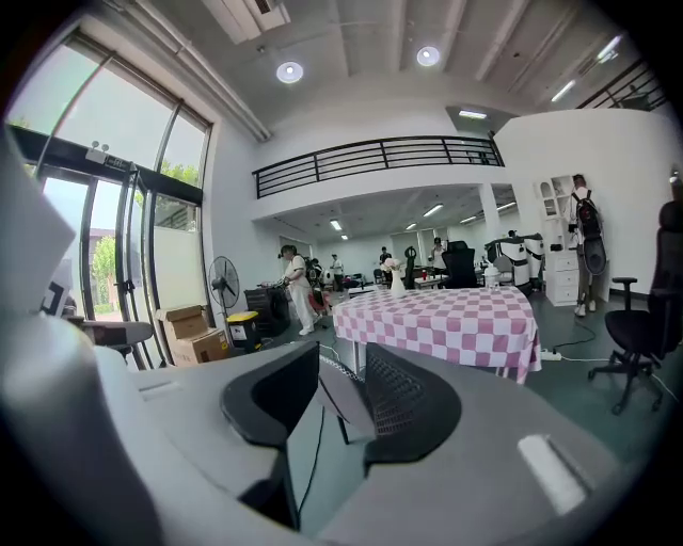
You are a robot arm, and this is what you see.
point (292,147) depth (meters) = 3.40
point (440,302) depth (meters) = 0.86
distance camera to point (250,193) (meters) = 3.41
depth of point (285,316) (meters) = 2.97
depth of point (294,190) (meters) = 3.21
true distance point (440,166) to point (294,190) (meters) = 3.18
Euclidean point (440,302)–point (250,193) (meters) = 4.28
